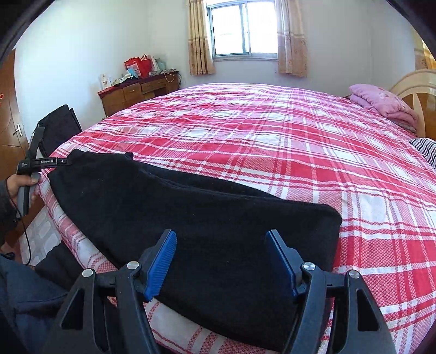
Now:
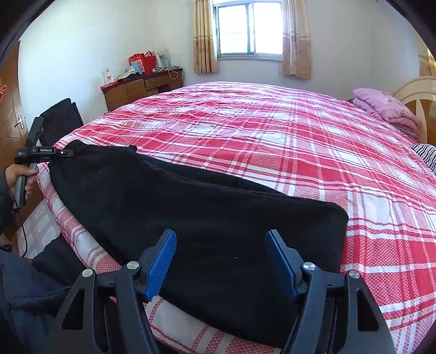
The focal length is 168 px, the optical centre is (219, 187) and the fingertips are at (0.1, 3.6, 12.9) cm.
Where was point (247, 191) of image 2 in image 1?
[239, 195]
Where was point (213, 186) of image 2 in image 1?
[206, 192]
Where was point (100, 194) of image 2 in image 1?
[98, 202]
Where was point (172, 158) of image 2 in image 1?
[167, 164]
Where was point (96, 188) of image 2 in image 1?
[94, 195]
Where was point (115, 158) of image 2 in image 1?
[112, 165]
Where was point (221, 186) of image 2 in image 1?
[214, 191]
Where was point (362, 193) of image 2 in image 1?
[357, 192]
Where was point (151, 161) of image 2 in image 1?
[146, 167]
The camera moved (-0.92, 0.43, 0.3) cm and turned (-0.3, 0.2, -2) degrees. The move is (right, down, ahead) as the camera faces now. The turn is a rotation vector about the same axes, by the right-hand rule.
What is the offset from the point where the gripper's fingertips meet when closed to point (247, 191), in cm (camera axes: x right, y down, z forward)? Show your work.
In image 1: (239, 195)
Lens distortion: too large to triangulate
Depth: about 17.4 cm
Right of the camera = (x - centre x) * depth / focal length = (247 - 219) * 17.4 / 168 = 2.9 cm
Down from the camera = (y - centre y) * depth / focal length = (191 - 187) * 17.4 / 168 = 0.4 cm
Offset = (right, down, depth) - fingertips = (2.9, 0.4, 17.4) - (0.1, 3.6, 12.9) = (2.8, -3.2, 4.5) cm
Between the fingers? no
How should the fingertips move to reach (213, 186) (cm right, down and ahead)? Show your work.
In image 1: (206, 192)
Lens distortion: small
Without the rotation = (206, 192) rotated by (0.3, -0.2, 2) degrees = (205, 191)
Shift in x = 205 - 213 = -8 px, too small to triangulate
Depth: about 18.8 cm
Right of the camera = (x - centre x) * depth / focal length = (213 - 219) * 18.8 / 168 = -0.7 cm
Down from the camera = (y - centre y) * depth / focal length = (186 - 187) * 18.8 / 168 = -0.1 cm
Offset = (right, down, depth) - fingertips = (-0.7, -0.1, 18.8) - (0.1, 3.6, 12.9) = (-0.8, -3.7, 5.9) cm
Between the fingers? no
